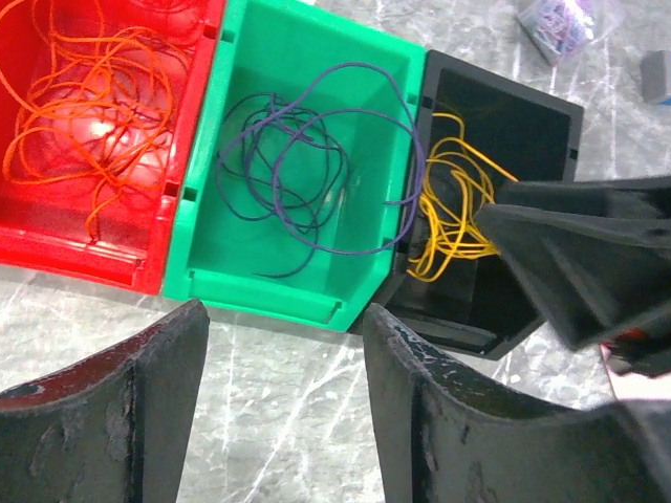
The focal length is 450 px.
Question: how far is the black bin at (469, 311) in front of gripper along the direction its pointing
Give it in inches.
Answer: 4.4 in

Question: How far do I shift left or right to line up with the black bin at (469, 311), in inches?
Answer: 5.4 in right

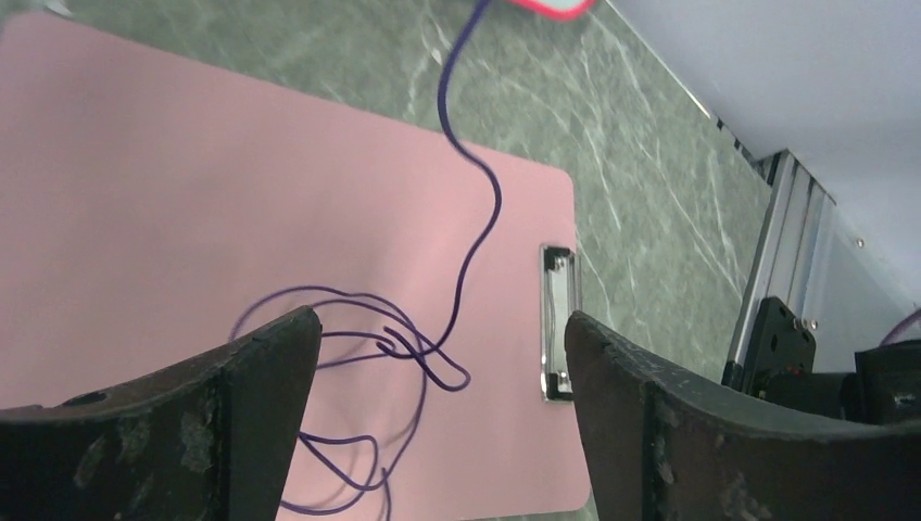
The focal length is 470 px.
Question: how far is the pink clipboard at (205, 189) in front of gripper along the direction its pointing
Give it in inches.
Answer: 3.3 in

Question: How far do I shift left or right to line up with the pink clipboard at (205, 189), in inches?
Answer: 4.5 in left

